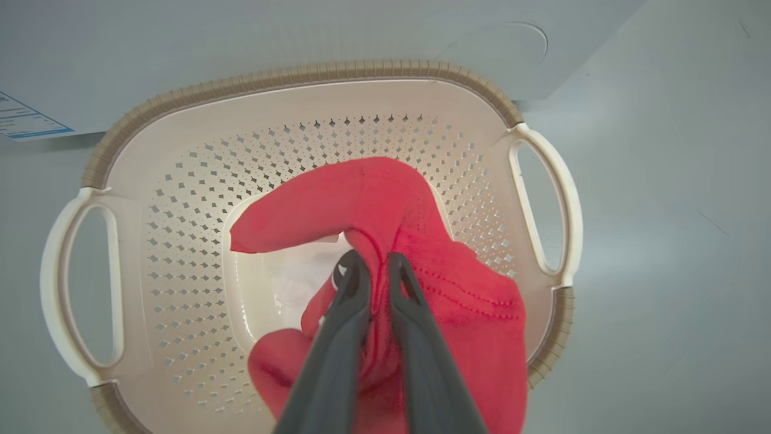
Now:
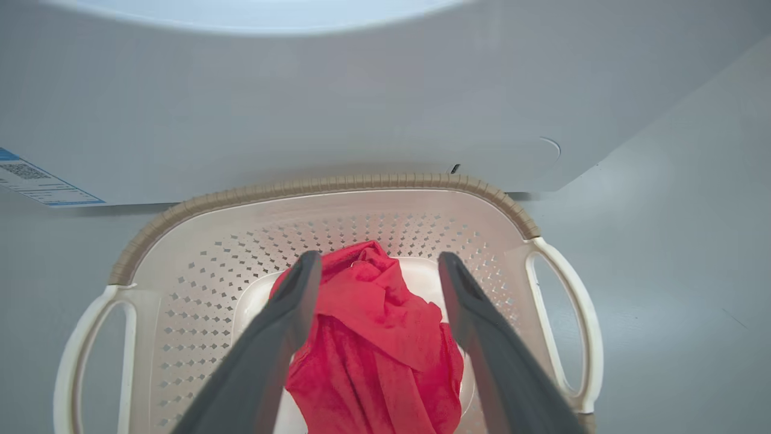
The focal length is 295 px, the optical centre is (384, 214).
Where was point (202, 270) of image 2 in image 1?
[181, 185]
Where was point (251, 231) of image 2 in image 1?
[226, 139]
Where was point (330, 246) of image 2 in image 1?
[312, 161]
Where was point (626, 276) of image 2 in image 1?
[609, 186]
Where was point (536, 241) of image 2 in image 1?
[519, 127]
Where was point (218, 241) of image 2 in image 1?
[192, 151]
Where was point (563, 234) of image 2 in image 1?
hidden
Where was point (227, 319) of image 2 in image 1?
[216, 239]
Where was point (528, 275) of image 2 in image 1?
[511, 166]
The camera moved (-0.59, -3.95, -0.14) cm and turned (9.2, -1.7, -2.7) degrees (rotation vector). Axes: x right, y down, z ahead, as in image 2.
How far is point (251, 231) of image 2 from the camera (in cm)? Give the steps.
Match in image 1: (226, 139)
Lens distortion: small
Corrected for the turn = (226, 139) rotated by (-9.2, 1.7, 2.7) degrees = (244, 182)
Parallax in y = 182 − 231 = -49 px
Pixels from centre = 182 − 214 = -32 px
Depth = (focal length × move down − pixels from centre × move ahead) ÷ parallax = (295 × (-3.95) − (-32) × (-0.14)) ÷ (-49) = (-1165.25 − 4.48) ÷ (-49) = -1169.73 ÷ (-49) = 23.9 cm
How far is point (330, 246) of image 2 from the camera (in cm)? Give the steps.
Match in image 1: (312, 161)
Lens distortion: small
Corrected for the turn = (312, 161) rotated by (-9.2, 1.7, 2.7) degrees = (324, 206)
Parallax in y = 206 − 246 = -40 px
Pixels from centre = 206 − 214 = -8 px
Depth = (focal length × move down − pixels from centre × move ahead) ÷ parallax = (295 × (-3.95) − (-8) × (-0.14)) ÷ (-40) = (-1165.25 − 1.12) ÷ (-40) = -1166.37 ÷ (-40) = 29.2 cm
